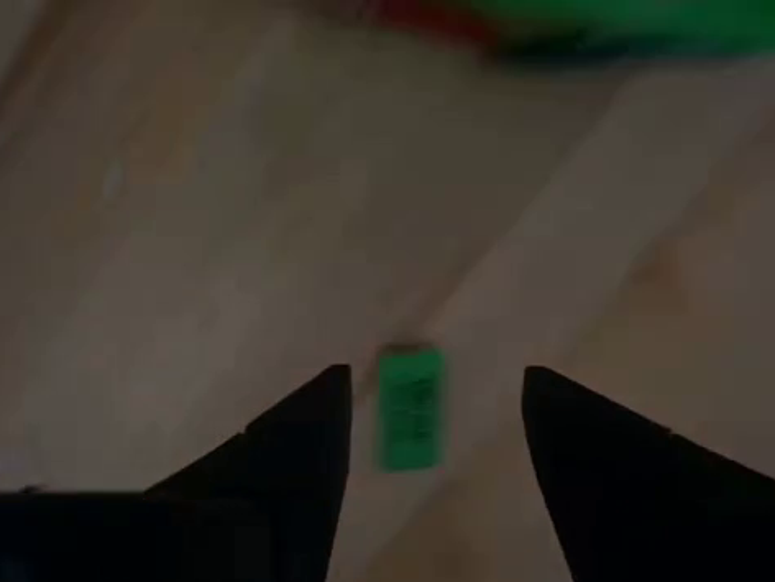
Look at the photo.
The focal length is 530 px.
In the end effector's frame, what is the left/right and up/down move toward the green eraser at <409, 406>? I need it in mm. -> left: 5; down: 47
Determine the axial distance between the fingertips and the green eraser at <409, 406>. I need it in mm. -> 73
